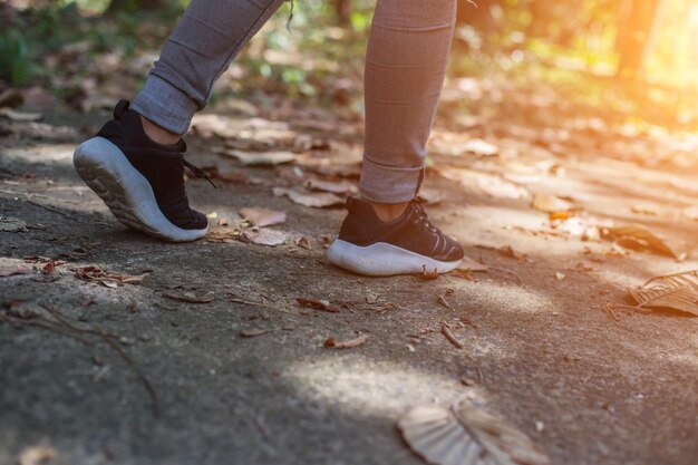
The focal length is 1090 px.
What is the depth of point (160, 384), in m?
1.545
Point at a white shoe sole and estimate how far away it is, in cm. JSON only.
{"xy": [384, 260], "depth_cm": 205.8}
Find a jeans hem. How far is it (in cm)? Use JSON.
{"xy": [167, 110], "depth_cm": 195.4}
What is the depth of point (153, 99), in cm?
194.6
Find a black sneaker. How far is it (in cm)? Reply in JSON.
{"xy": [141, 178], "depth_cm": 197.6}
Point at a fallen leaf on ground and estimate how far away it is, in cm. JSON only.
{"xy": [640, 240], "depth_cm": 253.2}
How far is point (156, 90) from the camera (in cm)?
194.5
